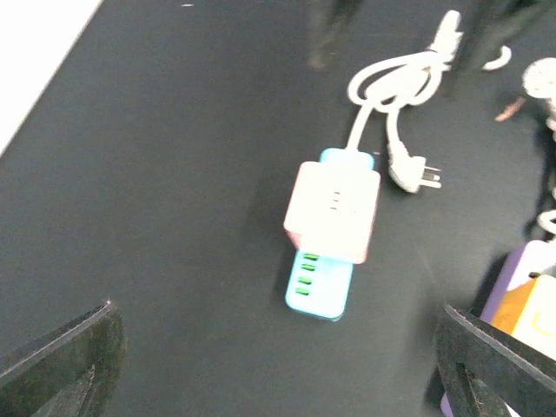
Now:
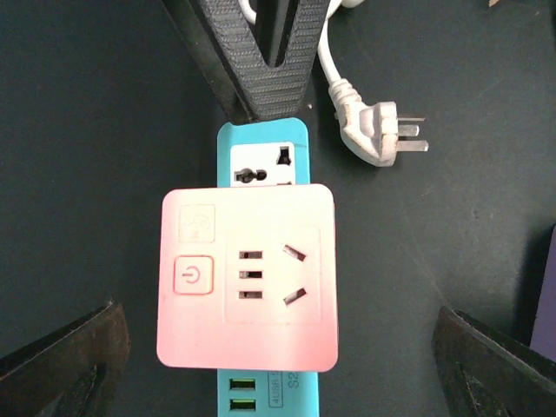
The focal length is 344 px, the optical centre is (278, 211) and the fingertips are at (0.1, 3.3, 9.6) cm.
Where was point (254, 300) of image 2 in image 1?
[332, 209]
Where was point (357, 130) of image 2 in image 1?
[399, 168]
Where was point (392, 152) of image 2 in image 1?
[416, 183]
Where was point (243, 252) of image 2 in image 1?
[333, 191]
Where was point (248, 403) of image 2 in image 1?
[307, 282]
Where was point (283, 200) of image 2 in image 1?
[356, 173]
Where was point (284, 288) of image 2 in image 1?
[346, 209]
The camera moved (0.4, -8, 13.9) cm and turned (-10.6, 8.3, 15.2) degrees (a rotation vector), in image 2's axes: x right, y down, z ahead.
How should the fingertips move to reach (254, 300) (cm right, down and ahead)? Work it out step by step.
In image 1: (332, 209)
Lens distortion: small
Without the rotation = (332, 209) rotated by (10.6, -8.3, -15.2) degrees = (272, 138)
Shift in y = 138 − 300 = -162 px
Pixels from centre = 138 − 211 = -73 px
Depth = (focal length × move down − pixels from centre × move ahead) / shift = (344 × (-8) − (-73) × 13.9) / (-162) = (-2752 − (-1014.7)) / (-162) = -1737.3 / (-162) = 10.7 cm
Right of the camera = (x − centre x) × depth / focal length = (254 − 278) × 10.7 / 344 = -0.7 cm
Down from the camera = (y − centre y) × depth / focal length = (300 − 211) × 10.7 / 344 = 2.8 cm
From the fingertips = (right, down, depth) − fingertips = (-0.7, 2.8, 10.7) − (0.1, 3.3, 9.6) = (-0.8, -0.5, 1.1) cm
Between the fingers? maybe
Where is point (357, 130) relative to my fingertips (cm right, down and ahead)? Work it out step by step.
In image 1: (399, 168)
Lens distortion: small
Without the rotation = (399, 168) rotated by (10.6, -8.3, -15.2) degrees = (326, 80)
Shift in y = 80 − 130 = -50 px
Pixels from centre = 80 − 211 = -131 px
Depth = (focal length × move down − pixels from centre × move ahead) / shift = (344 × (-8) − (-131) × 13.9) / (-50) = (-2752 − (-1820.9)) / (-50) = -931.1 / (-50) = 18.6 cm
Right of the camera = (x − centre x) × depth / focal length = (357 − 278) × 18.6 / 344 = 4.3 cm
Down from the camera = (y − centre y) × depth / focal length = (130 − 211) × 18.6 / 344 = -4.4 cm
From the fingertips = (right, down, depth) − fingertips = (4.3, -4.4, 18.6) − (0.1, 3.3, 9.6) = (4.2, -7.7, 9.0) cm
Between the fingers? no
